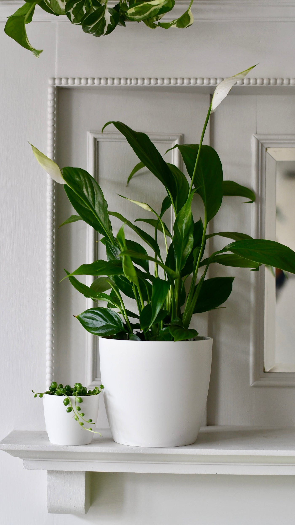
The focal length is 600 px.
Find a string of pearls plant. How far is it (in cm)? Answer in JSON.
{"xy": [77, 399], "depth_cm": 86.4}
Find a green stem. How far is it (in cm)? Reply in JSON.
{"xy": [195, 274], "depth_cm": 89.4}
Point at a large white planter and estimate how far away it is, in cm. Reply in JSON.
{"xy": [155, 389], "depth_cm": 85.1}
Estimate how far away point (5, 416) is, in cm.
99.6
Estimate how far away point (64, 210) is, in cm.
101.6
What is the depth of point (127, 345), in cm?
85.8
